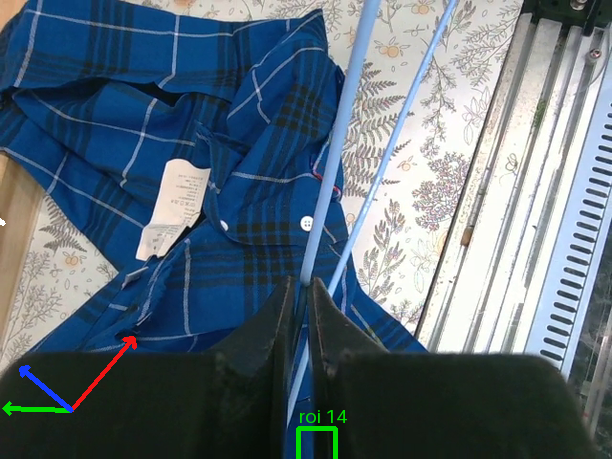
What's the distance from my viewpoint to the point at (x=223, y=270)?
28.4 centimeters

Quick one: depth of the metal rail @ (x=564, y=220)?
33.6 centimeters

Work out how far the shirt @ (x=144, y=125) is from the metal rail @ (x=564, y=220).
39.8 centimeters

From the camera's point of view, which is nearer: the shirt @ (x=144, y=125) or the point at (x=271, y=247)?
the point at (x=271, y=247)

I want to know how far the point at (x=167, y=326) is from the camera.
29.0 centimeters

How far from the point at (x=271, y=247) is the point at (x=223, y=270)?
4.0 centimeters

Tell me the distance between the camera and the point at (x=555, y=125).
35.2 centimeters

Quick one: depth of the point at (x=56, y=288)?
37.6 centimeters

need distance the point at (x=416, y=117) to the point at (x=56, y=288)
40.3 centimeters

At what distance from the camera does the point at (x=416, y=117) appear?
36.7 centimeters

